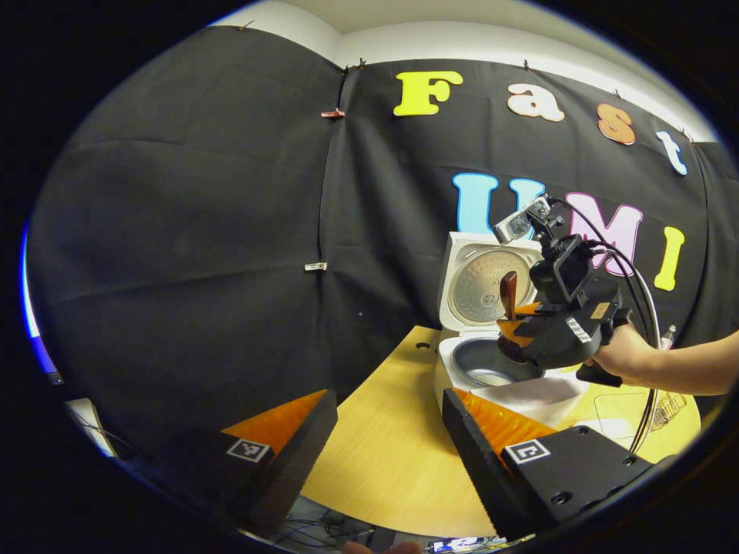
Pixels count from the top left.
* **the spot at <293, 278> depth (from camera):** 0.831 metres
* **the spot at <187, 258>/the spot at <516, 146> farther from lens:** The spot at <516, 146>
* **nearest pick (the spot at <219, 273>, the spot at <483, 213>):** The spot at <219, 273>
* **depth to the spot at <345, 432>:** 0.378 metres
